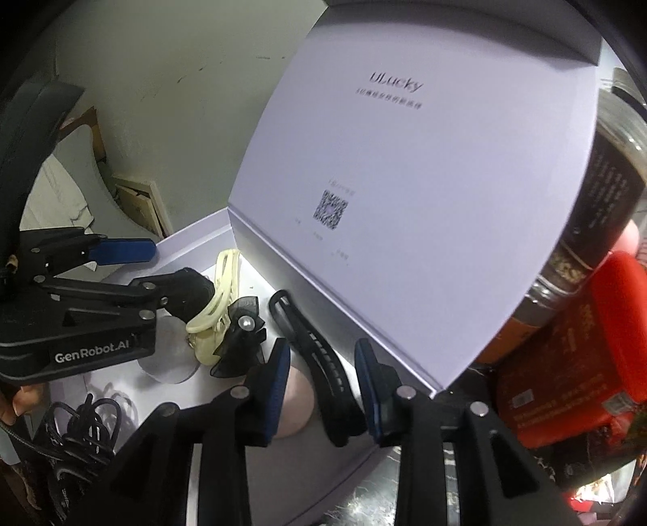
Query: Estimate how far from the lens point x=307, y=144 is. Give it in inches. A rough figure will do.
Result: 6
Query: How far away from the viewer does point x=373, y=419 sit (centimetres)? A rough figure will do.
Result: 7
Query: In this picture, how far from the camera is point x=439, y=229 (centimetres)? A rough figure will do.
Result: 10
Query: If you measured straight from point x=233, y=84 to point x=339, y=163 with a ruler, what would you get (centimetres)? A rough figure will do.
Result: 31
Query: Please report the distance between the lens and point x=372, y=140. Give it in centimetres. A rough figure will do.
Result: 12
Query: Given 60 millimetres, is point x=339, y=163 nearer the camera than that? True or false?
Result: False
